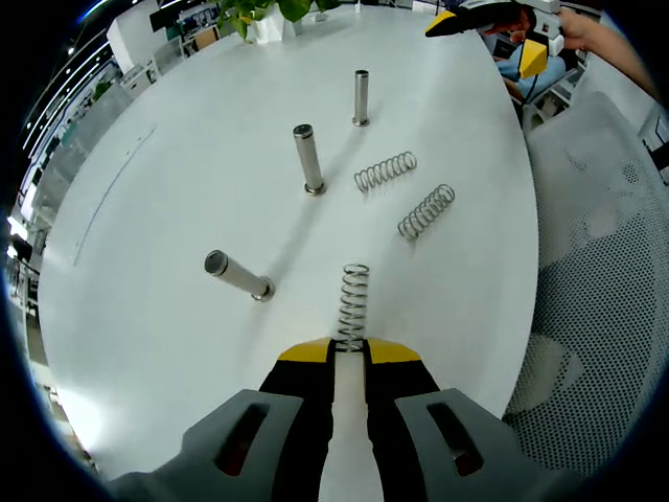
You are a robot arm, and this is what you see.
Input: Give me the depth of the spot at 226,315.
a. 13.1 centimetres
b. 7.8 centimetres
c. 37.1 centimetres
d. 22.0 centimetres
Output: a
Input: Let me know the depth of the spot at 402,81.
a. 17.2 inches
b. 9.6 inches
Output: b
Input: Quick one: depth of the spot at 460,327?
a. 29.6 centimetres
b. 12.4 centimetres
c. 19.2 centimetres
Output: b
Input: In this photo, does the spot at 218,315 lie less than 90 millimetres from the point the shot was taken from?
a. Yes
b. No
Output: b
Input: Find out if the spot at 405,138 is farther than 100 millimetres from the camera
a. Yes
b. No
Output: a
